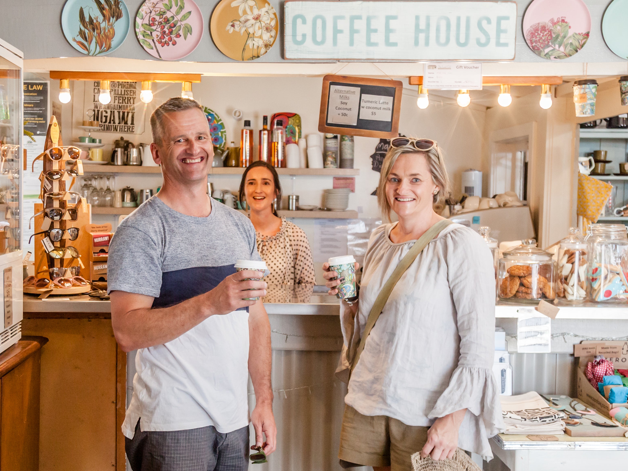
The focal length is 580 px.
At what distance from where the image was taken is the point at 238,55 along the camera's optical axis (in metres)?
2.30

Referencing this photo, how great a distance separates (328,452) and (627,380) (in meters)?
1.21

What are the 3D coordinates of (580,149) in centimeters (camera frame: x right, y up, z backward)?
(249, 80, -533)

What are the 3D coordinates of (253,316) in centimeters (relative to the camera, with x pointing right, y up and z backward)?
(-19, -25, -180)

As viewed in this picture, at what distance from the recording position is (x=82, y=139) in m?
5.02

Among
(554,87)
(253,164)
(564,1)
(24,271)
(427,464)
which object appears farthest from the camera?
(554,87)

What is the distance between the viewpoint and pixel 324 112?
2.49 m

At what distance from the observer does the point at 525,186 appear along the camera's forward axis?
5284 millimetres

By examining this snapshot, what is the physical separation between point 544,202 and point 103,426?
12.7ft

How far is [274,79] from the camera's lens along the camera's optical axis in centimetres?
525

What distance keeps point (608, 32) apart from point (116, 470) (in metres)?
2.69

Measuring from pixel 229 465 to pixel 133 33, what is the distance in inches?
65.5

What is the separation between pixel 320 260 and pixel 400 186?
3669mm

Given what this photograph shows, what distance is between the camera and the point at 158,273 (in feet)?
4.98

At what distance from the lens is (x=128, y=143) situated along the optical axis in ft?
16.7

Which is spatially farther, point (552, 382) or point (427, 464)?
point (552, 382)

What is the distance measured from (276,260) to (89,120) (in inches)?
114

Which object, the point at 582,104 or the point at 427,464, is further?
the point at 582,104

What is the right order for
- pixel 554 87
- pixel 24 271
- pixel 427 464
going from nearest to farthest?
pixel 427 464 < pixel 24 271 < pixel 554 87

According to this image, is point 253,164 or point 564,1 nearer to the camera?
point 564,1

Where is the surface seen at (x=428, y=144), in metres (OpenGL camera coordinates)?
(0.35, 0.28, -1.75)

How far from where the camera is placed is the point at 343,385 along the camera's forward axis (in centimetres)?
233

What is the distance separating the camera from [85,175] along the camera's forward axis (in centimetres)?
514
